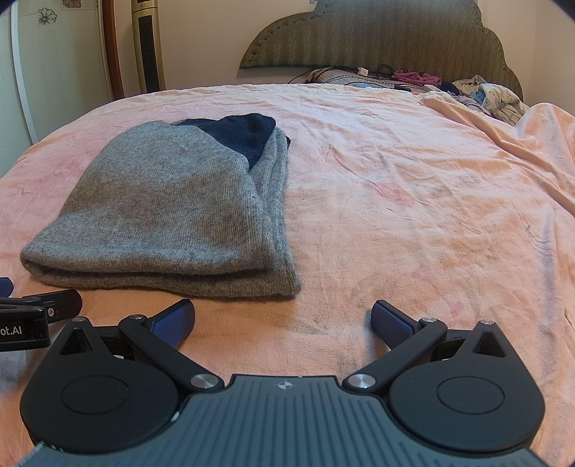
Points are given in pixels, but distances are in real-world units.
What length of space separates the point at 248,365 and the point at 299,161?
8.52 inches

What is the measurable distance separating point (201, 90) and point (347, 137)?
1.617ft

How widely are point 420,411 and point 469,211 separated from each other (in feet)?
0.762

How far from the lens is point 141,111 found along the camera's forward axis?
49.7 centimetres

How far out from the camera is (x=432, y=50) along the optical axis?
1.109 meters

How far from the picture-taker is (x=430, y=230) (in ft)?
0.629

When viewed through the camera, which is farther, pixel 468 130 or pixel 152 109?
pixel 152 109

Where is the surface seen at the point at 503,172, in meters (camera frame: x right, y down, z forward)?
(0.320, -0.099, 0.283)

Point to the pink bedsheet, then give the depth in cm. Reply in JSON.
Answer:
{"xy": [431, 215], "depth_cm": 20.6}

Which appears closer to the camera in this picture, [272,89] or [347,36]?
[272,89]

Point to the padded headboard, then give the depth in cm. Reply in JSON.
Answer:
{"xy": [377, 36], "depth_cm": 108.9}

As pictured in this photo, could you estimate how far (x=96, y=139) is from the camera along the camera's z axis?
38.0 centimetres

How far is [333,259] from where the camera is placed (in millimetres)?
173

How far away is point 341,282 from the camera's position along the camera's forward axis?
0.160 metres

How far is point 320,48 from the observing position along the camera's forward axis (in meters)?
1.149

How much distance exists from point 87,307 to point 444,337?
0.640 ft

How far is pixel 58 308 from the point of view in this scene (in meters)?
0.115

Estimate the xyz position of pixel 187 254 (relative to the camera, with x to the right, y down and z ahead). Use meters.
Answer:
(-0.054, 0.008, 0.144)

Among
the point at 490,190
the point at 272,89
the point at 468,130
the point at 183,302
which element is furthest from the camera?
the point at 272,89

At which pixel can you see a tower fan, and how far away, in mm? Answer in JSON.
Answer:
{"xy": [147, 47], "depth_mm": 896}
